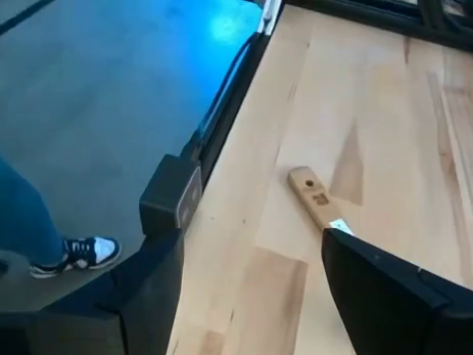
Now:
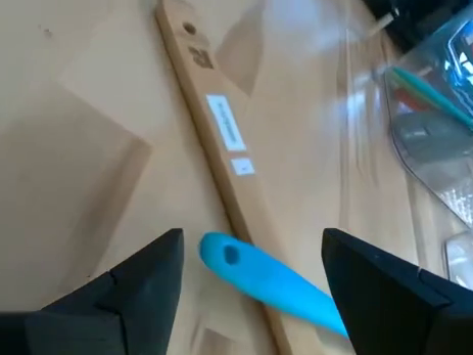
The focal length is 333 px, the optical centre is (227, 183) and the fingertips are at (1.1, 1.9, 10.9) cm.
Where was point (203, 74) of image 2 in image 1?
[324, 209]
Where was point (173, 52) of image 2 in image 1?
[304, 202]
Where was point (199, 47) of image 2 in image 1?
[318, 192]
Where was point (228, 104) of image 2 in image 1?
[345, 222]
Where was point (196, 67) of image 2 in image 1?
[319, 206]
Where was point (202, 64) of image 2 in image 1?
[322, 203]
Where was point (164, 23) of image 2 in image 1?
[295, 186]
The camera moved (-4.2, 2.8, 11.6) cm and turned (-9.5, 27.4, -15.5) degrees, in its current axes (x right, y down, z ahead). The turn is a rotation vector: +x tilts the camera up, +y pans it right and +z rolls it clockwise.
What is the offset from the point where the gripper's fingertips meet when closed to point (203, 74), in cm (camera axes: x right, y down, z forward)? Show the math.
Match in image 1: (324, 209)
Lens distortion: small
Corrected for the turn = (324, 209) rotated by (9.5, -27.4, 15.5) degrees = (160, 156)
Shift in y = 156 - 74 = 82 px
Pixels from centre = 156 - 183 = -27 px
Depth = (focal length * move down - pixels from centre * move ahead) / shift = (333 * 2.8 - (-27) * 11.6) / 82 = (932.4 - (-313.2)) / 82 = 1245.6 / 82 = 15.2 cm
Right of the camera = (x - centre x) * depth / focal length = (203 - 227) * 15.2 / 333 = -1.1 cm
Down from the camera = (y - centre y) * depth / focal length = (74 - 183) * 15.2 / 333 = -5.0 cm
Offset = (right, down, depth) - fingertips = (-1.1, -5.0, 15.2) - (1.1, 1.9, 10.9) = (-2.2, -6.9, 4.3) cm
Is that point where the fingertips would close? no
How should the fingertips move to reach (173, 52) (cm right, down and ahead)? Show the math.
Match in image 1: (304, 202)
Lens distortion: small
Corrected for the turn = (304, 202) rotated by (9.5, -27.4, 15.5) degrees = (143, 144)
Shift in y = 144 - 52 = 92 px
Pixels from centre = 144 - 183 = -39 px
Depth = (focal length * move down - pixels from centre * move ahead) / shift = (333 * 2.8 - (-39) * 11.6) / 92 = (932.4 - (-452.4)) / 92 = 1384.8 / 92 = 15.1 cm
Right of the camera = (x - centre x) * depth / focal length = (173 - 227) * 15.1 / 333 = -2.4 cm
Down from the camera = (y - centre y) * depth / focal length = (52 - 183) * 15.1 / 333 = -5.9 cm
Offset = (right, down, depth) - fingertips = (-2.4, -5.9, 15.1) - (1.1, 1.9, 10.9) = (-3.5, -7.8, 4.2) cm
Is that point where the fingertips would close? no
